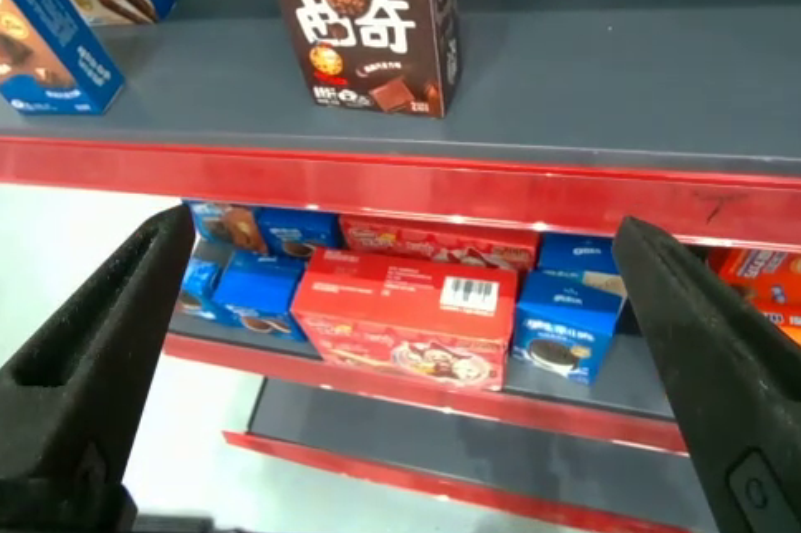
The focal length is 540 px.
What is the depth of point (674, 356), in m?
0.103
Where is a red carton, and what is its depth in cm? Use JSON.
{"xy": [399, 316], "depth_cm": 57.8}
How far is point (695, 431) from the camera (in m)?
0.097
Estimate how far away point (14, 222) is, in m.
1.818
